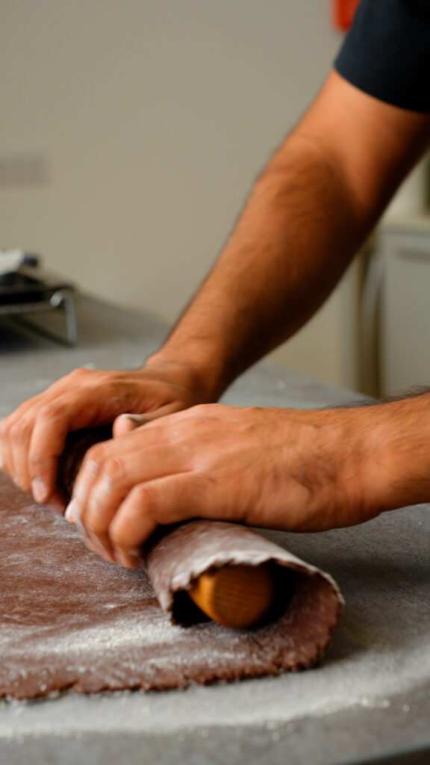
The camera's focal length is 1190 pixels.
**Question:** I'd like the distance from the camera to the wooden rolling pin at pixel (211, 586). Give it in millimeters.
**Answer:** Looks like 720 millimeters.

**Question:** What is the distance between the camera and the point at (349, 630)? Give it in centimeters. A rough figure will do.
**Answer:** It's 74 centimeters away.

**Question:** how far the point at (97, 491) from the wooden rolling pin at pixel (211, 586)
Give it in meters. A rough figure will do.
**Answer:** Around 0.12 meters.

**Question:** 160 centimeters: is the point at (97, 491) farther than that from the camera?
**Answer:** no

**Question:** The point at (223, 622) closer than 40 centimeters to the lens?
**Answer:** no

